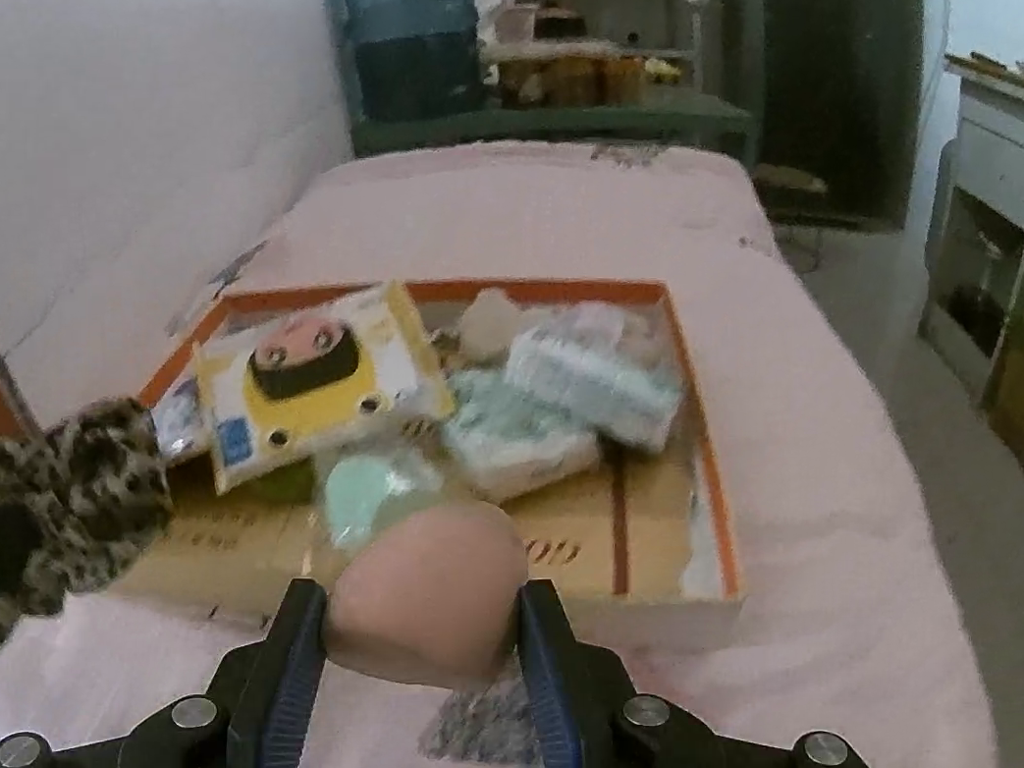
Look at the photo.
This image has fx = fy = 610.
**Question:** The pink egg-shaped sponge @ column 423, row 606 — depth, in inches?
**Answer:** 4.3 inches

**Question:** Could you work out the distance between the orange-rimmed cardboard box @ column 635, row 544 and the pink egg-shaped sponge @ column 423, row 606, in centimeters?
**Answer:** 15.3 centimeters

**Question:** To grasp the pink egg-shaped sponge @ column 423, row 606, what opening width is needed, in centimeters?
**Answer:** 3.4 centimeters

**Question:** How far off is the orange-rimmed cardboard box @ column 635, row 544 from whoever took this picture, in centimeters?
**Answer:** 23.6 centimeters

